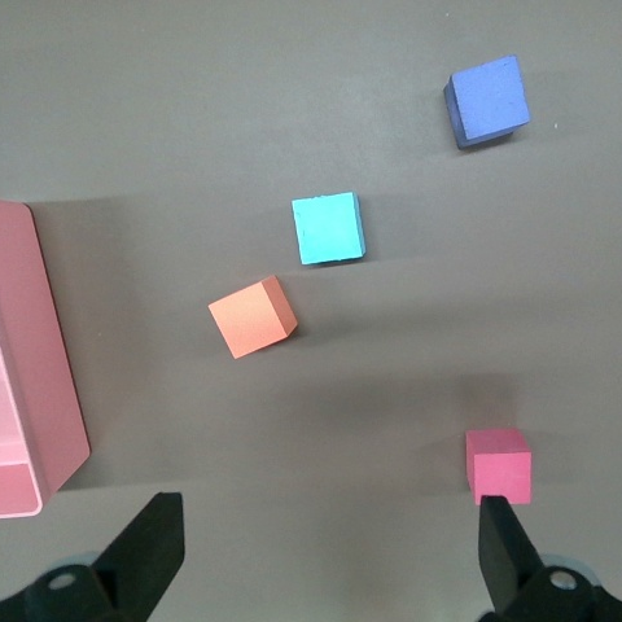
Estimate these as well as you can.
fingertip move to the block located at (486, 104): Right 116 mm; up 224 mm; forward 296 mm
